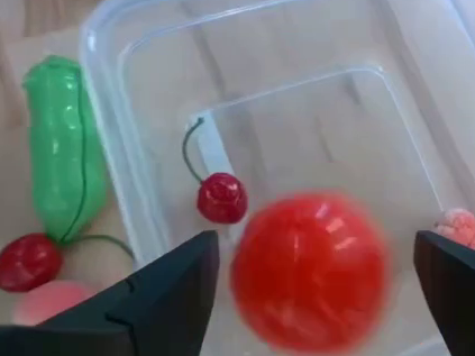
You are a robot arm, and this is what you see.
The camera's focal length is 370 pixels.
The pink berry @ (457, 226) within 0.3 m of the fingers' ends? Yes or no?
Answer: Yes
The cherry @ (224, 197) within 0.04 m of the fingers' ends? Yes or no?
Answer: No
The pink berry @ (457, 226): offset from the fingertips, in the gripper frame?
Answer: 0.079 m right, 0.035 m down and 0.083 m forward
